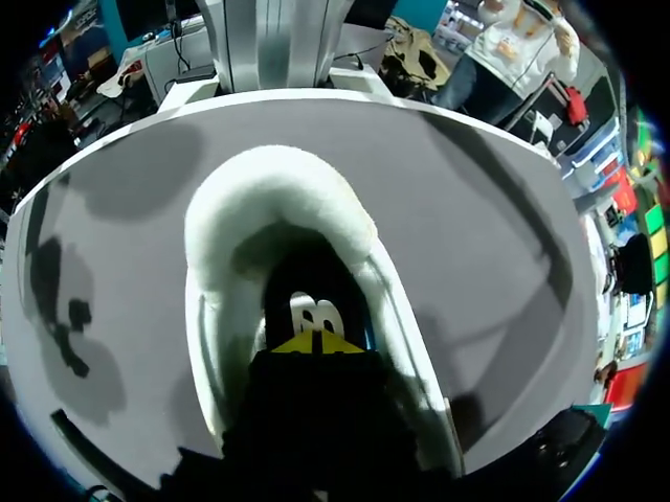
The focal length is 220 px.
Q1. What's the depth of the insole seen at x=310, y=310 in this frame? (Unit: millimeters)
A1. 113

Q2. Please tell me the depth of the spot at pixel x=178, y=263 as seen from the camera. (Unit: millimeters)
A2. 145

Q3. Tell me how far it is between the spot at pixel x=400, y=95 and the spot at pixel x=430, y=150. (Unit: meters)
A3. 1.64

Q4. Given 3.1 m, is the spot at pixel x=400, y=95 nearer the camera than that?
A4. Yep.

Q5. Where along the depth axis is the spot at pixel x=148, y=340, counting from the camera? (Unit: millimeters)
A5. 120

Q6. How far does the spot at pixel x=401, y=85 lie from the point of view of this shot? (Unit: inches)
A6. 50

